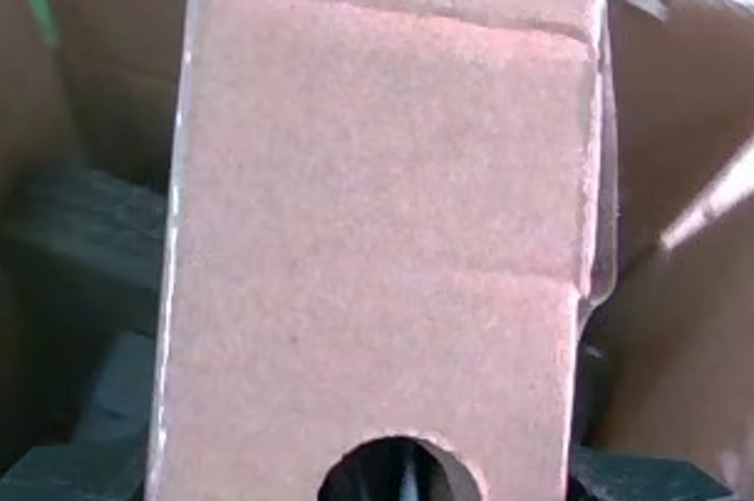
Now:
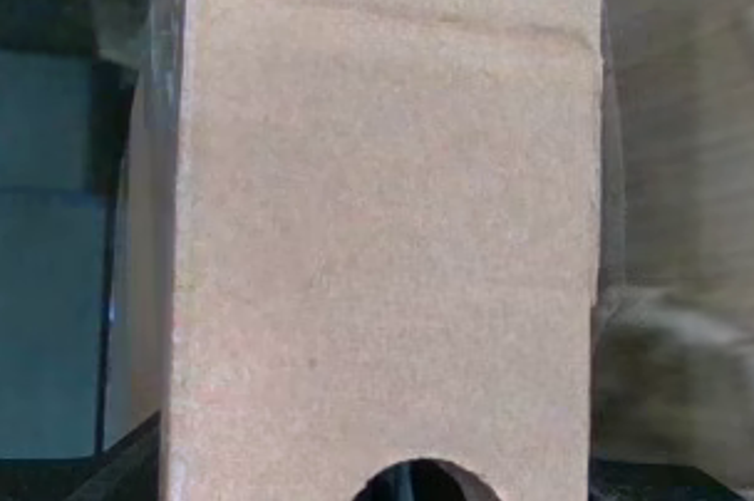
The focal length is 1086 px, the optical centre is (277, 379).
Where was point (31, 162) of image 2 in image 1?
hidden
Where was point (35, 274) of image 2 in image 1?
out of view
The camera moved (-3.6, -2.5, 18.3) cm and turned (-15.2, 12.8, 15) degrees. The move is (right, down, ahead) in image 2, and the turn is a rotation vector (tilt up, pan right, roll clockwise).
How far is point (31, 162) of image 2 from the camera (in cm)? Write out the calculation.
Same point in image 1: hidden, so can't triangulate
Depth ~ 31.7 cm
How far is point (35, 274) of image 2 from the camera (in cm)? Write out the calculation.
Same point in image 1: out of view, so can't triangulate
Depth ~ 33.2 cm
